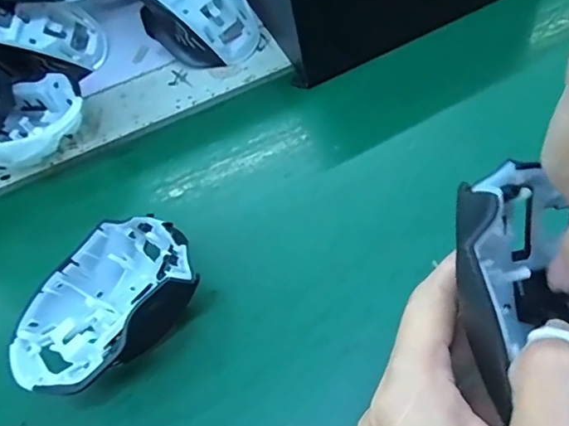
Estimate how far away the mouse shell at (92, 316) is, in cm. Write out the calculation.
Edges: (179, 230), (26, 391)
Physical size ≈ 13.0 cm
Size in the image = √((179 − 26)² + (391 − 230)²) = 222 px
Focal length ≈ 520 px
Depth = focal length × physical size ÷ size in the image = 520 × 13.0 ÷ 222 = 30.5 cm
